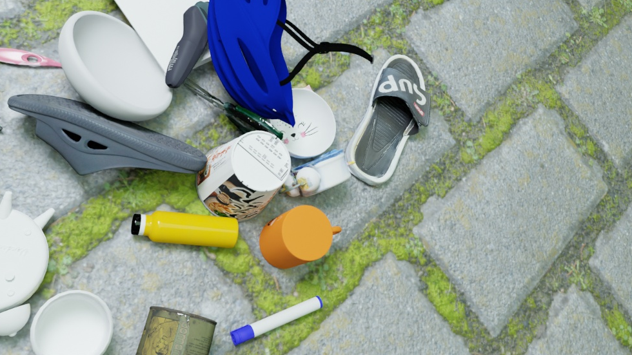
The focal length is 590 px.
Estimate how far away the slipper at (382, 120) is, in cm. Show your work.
Edge pixels: (416, 63), (366, 183)
Actual size across the line of sight ≈ 22.5 cm
Size in the image = √((416 - 366)² + (183 - 63)²) = 130 px
Depth = focal length · actual size / size in the image = 590 · 22.5 / 130 = 102.1 cm
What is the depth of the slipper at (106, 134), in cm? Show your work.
Edge pixels: (9, 99), (196, 172)
Actual size across the line of sight ≈ 27.4 cm
Size in the image = √((196 - 9)² + (172 - 99)²) = 201 px
Depth = focal length · actual size / size in the image = 590 · 27.4 / 201 = 80.4 cm
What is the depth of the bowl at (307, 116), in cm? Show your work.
Edge pixels: (292, 89), (329, 147)
Actual size across the line of sight ≈ 11.1 cm
Size in the image = √((329 - 292)² + (147 - 89)²) = 69 px
Depth = focal length · actual size / size in the image = 590 · 11.1 / 69 = 94.9 cm
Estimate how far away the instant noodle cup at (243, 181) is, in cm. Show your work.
Edge pixels: (197, 173), (290, 173)
Actual size across the line of sight ≈ 13.3 cm
Size in the image = 290 - 197 = 93 px
Depth = focal length · actual size / size in the image = 590 · 13.3 / 93 = 84.4 cm
